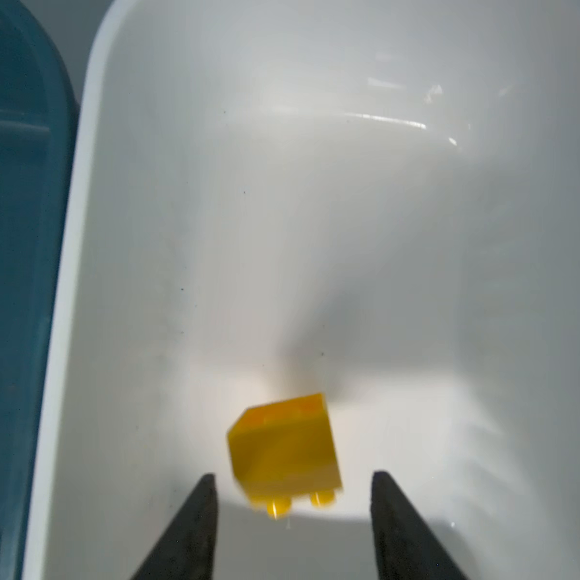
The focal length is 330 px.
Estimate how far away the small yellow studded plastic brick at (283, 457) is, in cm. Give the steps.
Physical span ≈ 3.5 cm
Edge pixels: (232, 469), (334, 447)
Apparent span = √((334 - 232)² + (469 - 447)²) = 104 px
Depth = focal length × physical span / apparent span = 330 × 3.5 / 104 = 11.1 cm
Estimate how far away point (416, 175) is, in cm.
15.9
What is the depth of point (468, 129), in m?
0.150
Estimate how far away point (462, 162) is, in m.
0.158
